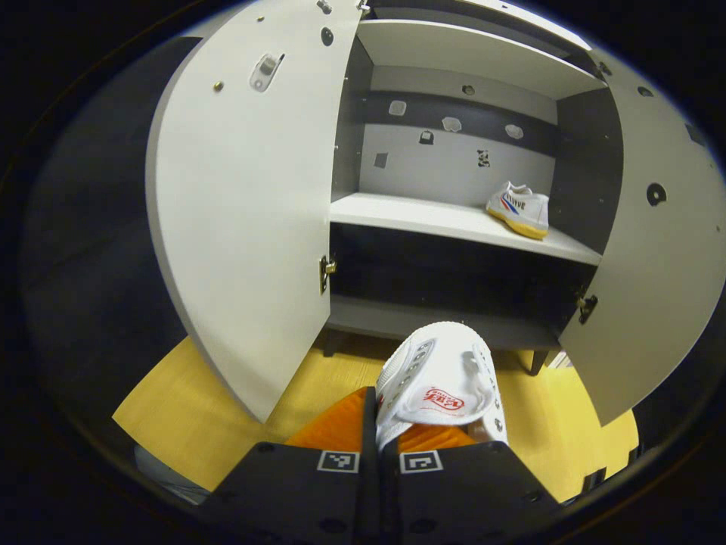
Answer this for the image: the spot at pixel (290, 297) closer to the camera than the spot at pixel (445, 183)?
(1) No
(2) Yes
2
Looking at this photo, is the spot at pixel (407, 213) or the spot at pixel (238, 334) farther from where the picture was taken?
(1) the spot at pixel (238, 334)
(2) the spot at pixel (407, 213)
2
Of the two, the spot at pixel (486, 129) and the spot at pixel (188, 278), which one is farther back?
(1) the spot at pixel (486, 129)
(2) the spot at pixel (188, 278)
1
